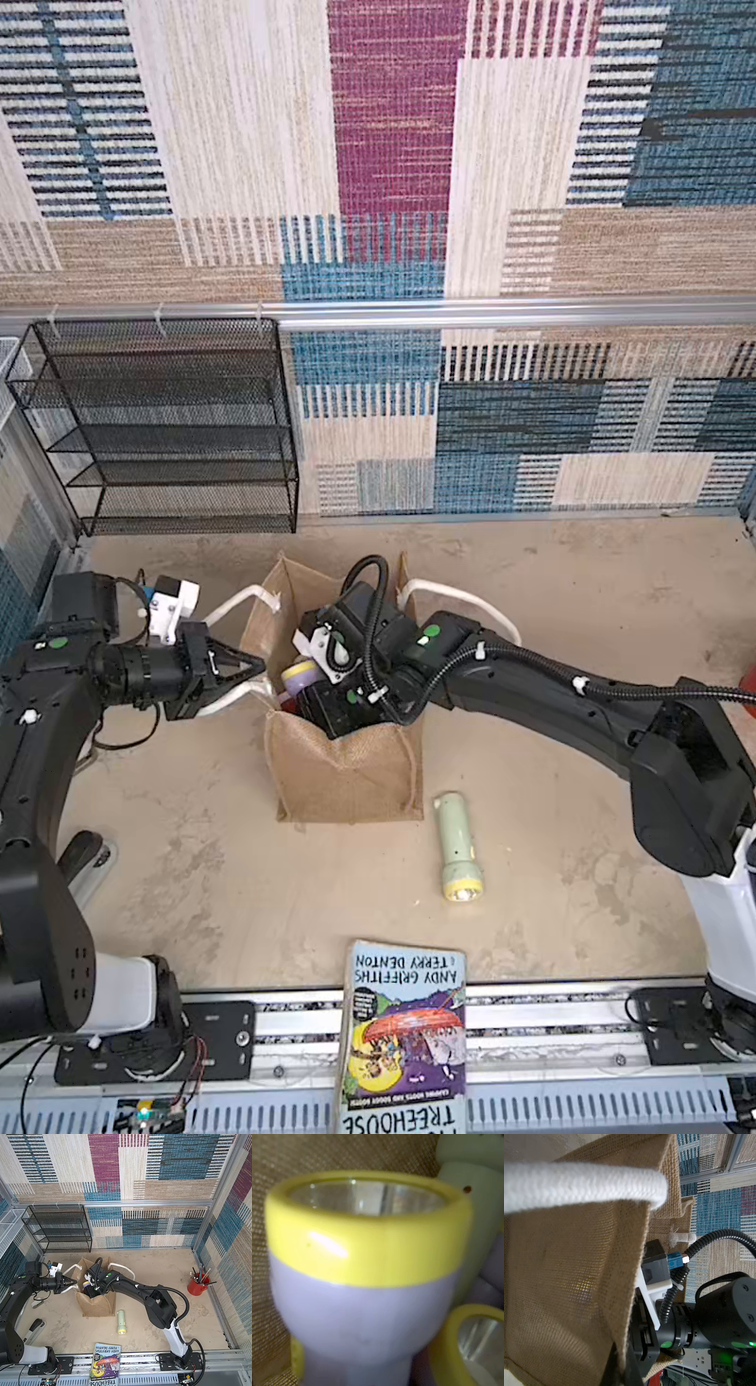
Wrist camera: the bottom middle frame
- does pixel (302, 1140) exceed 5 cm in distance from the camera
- yes
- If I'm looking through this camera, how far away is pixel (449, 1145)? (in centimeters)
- 11.4 cm
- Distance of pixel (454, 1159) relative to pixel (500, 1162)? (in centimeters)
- 1.7 cm
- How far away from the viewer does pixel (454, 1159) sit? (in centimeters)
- 11.4 cm
